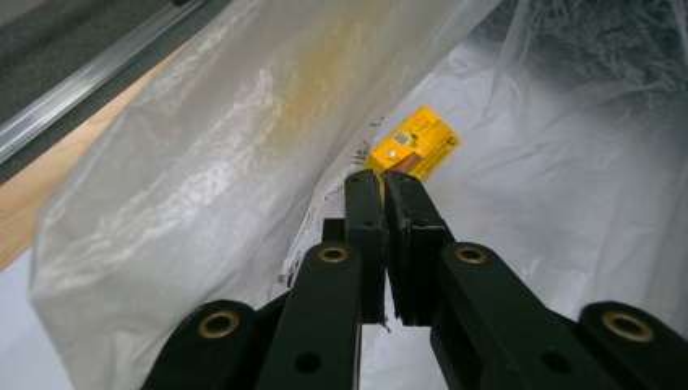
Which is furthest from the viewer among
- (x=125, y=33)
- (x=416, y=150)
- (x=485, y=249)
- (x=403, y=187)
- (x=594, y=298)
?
(x=125, y=33)

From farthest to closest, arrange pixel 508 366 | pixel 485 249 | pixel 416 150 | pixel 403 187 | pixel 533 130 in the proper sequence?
pixel 533 130 → pixel 416 150 → pixel 403 187 → pixel 485 249 → pixel 508 366

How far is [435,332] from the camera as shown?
7.9cm

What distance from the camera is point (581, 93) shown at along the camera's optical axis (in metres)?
0.42

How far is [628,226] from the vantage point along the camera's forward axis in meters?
0.38

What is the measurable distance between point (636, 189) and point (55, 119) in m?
1.32

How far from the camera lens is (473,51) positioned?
1.323ft

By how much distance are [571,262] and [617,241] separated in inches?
2.49

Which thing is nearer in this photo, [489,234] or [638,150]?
[489,234]

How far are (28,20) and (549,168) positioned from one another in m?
1.60

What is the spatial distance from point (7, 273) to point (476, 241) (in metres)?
0.40

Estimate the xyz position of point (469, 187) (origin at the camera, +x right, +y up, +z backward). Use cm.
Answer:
(12.9, 0.8, -36.2)

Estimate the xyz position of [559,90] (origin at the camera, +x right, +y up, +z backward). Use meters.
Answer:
(0.255, 0.125, -0.416)

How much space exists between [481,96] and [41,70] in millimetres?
1361

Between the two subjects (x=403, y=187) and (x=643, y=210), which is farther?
(x=643, y=210)

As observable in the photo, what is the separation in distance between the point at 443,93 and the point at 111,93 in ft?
3.64

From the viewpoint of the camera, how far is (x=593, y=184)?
388 millimetres

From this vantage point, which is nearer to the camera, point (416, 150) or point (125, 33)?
point (416, 150)

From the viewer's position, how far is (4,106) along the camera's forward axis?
1.05 metres

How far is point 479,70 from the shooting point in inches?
15.80

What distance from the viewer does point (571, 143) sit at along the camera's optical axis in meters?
0.40

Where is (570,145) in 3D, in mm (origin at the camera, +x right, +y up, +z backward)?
(259, 57, -400)

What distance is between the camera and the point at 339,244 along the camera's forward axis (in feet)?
0.26
